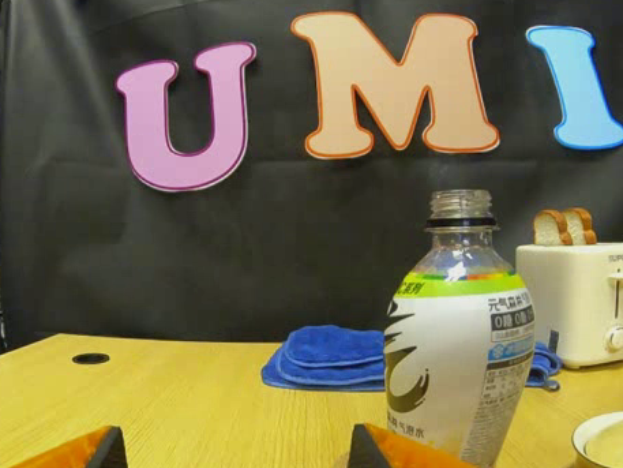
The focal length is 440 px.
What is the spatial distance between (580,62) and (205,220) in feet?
2.81

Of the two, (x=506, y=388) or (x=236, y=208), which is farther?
(x=236, y=208)

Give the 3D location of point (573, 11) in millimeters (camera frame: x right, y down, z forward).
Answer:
(633, -570, 750)

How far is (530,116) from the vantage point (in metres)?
0.73

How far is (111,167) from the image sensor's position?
74.2 cm

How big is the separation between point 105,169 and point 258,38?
40.5 cm

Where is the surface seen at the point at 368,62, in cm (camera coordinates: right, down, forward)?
(11.3, -34.8, 72.8)

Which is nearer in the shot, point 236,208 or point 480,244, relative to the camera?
point 480,244

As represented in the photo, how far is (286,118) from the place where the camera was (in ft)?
2.42

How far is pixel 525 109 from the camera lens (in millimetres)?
729

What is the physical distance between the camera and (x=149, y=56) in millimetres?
767

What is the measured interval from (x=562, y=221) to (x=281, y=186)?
0.45m

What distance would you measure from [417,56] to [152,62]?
513 millimetres

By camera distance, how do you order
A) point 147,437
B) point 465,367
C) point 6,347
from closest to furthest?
point 465,367
point 147,437
point 6,347

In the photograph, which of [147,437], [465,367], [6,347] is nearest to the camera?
[465,367]

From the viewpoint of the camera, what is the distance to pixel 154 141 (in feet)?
2.45

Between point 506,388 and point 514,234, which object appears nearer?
point 506,388

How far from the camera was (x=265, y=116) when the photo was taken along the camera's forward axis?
739 mm

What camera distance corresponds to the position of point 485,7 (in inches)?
29.41

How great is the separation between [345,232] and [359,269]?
73 millimetres

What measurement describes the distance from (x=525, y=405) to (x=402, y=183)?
0.46 m

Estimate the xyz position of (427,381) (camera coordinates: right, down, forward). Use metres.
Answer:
(0.046, 0.063, 0.154)

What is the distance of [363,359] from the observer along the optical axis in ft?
1.56
